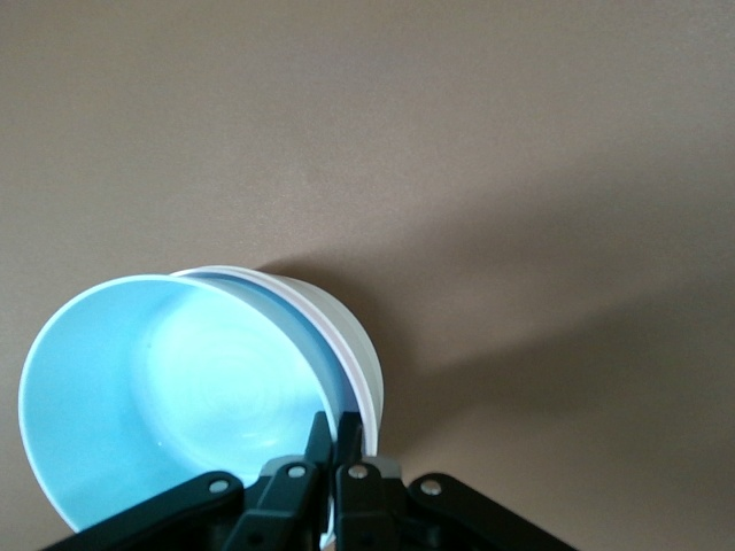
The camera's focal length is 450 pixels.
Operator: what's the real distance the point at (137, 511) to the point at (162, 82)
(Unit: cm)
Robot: 19.4 centimetres.
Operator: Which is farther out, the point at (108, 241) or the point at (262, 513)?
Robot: The point at (108, 241).
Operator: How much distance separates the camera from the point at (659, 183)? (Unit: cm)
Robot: 18.6 centimetres.
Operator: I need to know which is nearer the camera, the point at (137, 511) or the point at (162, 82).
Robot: The point at (137, 511).
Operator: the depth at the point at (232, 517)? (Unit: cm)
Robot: 10.5 centimetres.
